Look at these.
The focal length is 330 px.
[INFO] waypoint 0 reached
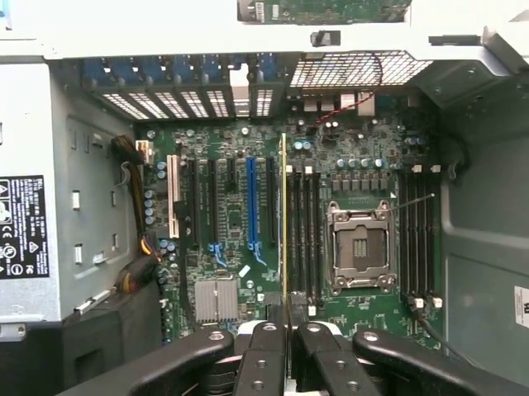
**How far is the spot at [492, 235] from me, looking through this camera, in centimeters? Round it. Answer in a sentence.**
The spot at [492, 235] sits about 29 cm away.

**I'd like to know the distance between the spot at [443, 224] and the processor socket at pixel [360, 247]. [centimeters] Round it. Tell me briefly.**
Approximately 10 cm.

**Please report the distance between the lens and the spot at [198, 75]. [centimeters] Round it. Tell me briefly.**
24 cm, roughly.

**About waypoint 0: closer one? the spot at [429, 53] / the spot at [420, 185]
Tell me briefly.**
Closer: the spot at [429, 53]

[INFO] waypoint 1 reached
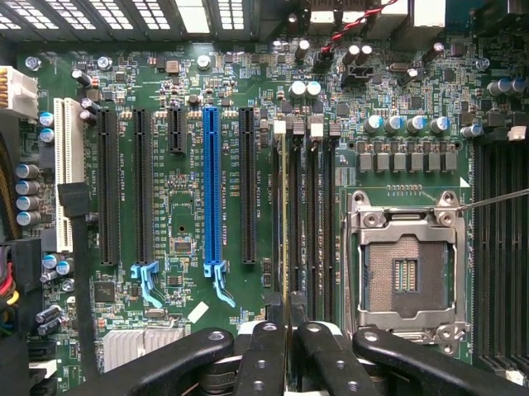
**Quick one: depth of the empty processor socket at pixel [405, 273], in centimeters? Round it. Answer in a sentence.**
That's 20 cm.

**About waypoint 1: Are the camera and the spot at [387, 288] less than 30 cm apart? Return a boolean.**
true

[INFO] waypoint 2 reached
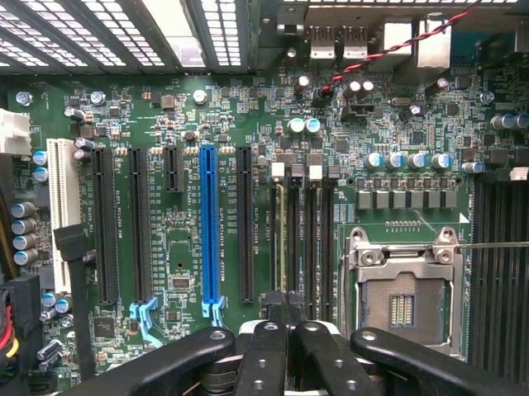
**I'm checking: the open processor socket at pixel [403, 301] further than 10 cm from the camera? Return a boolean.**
true

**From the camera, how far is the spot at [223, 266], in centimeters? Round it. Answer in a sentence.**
I'd say 20 cm.

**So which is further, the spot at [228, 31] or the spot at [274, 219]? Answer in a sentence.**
The spot at [274, 219], it's more distant.

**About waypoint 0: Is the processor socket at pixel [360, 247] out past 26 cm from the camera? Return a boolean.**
true

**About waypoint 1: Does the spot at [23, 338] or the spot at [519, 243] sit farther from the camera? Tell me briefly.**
Probably the spot at [519, 243].

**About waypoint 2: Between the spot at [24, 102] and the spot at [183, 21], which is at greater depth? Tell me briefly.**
The spot at [24, 102], I'd say.

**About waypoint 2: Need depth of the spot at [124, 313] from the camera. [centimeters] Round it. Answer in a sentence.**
I'd estimate 20 cm.

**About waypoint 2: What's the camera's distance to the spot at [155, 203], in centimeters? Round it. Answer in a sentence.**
The camera is 19 cm from the spot at [155, 203].

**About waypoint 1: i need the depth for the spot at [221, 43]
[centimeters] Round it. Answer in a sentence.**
It's 20 cm away.

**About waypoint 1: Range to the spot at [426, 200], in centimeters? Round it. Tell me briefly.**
Around 20 cm.

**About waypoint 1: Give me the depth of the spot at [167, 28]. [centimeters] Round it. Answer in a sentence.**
I'd estimate 18 cm.

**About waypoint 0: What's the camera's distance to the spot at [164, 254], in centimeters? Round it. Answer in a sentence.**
The camera is 34 cm from the spot at [164, 254].

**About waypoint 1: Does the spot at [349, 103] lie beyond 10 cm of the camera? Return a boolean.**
true

